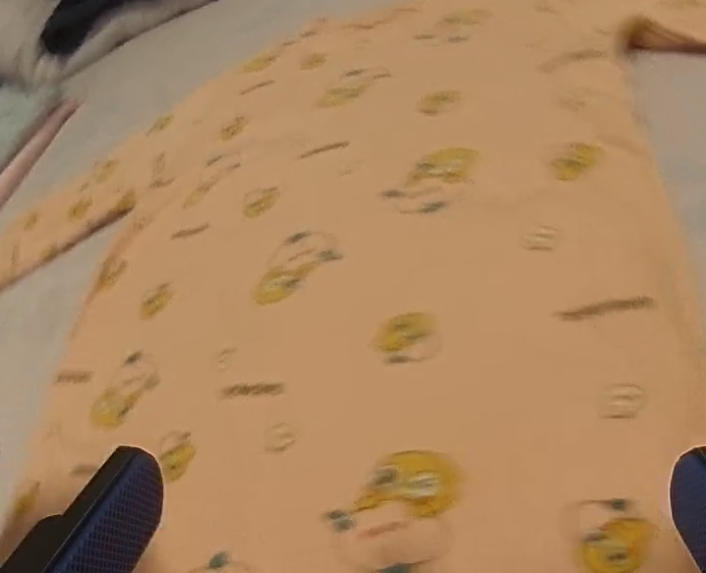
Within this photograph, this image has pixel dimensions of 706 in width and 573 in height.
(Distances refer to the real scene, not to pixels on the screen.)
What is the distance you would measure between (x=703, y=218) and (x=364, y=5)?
0.33 m

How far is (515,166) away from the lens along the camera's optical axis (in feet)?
0.79

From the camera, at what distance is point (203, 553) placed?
0.20m

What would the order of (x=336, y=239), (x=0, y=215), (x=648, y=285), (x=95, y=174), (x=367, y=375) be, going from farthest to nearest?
(x=0, y=215) → (x=95, y=174) → (x=336, y=239) → (x=367, y=375) → (x=648, y=285)

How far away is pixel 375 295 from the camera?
23.6 cm

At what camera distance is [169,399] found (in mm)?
257

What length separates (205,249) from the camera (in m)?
0.32

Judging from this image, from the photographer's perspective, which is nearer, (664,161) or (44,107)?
(664,161)

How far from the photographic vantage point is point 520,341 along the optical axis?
7.53 inches

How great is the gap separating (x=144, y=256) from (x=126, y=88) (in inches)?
13.16

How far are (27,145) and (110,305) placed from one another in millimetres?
402

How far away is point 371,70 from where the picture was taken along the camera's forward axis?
1.143ft

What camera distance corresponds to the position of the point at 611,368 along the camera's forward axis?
17.0 cm

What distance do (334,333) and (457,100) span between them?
139 millimetres

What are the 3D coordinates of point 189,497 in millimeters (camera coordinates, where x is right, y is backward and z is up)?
(-65, -217, -81)

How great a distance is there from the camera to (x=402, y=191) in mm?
267

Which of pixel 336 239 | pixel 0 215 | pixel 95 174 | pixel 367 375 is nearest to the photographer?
pixel 367 375

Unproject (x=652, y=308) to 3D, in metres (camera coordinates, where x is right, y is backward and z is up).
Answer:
(0.095, -0.174, -0.007)

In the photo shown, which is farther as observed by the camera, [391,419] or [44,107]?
[44,107]

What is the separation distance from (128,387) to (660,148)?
26.1 centimetres

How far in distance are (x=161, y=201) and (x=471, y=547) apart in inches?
11.71

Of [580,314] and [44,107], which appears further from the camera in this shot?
[44,107]

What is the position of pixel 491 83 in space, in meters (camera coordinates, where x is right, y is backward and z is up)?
(0.069, -0.286, 0.103)
